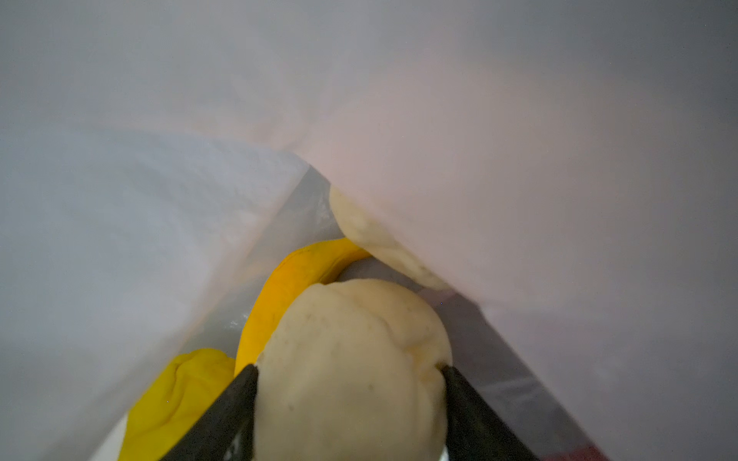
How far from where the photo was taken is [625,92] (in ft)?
0.31

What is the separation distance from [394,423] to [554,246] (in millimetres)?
83

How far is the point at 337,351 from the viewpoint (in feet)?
0.24

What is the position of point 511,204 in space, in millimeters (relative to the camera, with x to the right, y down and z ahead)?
(65, -10, 107)

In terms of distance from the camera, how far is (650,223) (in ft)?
0.28

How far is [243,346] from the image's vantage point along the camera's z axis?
11.8cm

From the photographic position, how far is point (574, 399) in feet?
0.29

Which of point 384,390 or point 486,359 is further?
point 486,359

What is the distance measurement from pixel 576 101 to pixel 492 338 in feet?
0.31

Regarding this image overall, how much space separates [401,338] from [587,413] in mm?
69

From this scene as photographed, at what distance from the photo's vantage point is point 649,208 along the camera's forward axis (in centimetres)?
8.6

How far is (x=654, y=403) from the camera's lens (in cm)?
7.9

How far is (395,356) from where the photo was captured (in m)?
0.07

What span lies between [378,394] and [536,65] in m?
0.14

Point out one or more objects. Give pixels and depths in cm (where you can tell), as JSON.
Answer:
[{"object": "beige lumpy plastic fruit", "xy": [350, 339], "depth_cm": 7.5}, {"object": "long yellow plastic banana", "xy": [287, 279]}]

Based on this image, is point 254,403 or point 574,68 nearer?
point 254,403

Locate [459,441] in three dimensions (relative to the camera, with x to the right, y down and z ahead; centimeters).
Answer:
(3.1, 5.9, 7.7)
